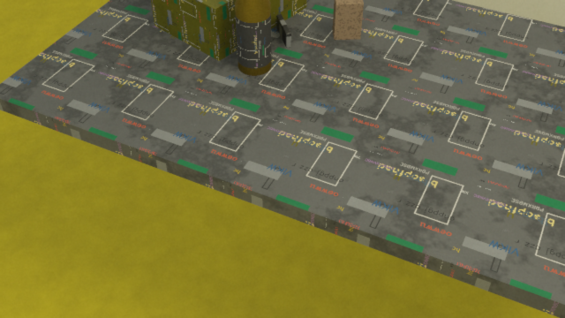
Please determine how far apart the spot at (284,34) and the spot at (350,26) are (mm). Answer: 113
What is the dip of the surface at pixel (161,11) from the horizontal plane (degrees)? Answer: 90
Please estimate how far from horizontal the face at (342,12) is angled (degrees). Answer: 90
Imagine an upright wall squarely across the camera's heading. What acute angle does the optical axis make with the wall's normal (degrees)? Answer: 44
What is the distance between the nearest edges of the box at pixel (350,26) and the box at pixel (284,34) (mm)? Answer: 78
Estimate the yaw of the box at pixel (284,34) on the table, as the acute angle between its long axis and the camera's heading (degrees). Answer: 15
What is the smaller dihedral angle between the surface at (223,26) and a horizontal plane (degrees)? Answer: 90
